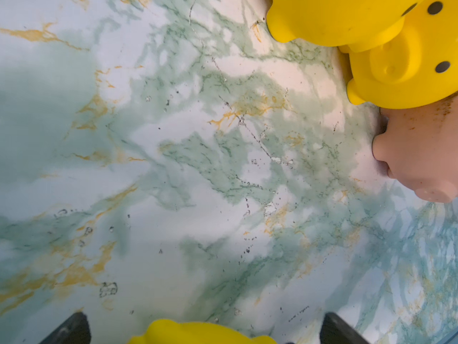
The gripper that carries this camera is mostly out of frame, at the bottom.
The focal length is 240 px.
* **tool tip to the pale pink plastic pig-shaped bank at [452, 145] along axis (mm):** 144
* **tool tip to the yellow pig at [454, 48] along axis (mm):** 124
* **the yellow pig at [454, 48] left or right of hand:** right
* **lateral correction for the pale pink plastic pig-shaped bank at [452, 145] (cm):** 22.4 to the right
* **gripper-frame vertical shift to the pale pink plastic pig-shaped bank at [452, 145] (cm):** 2.4 up
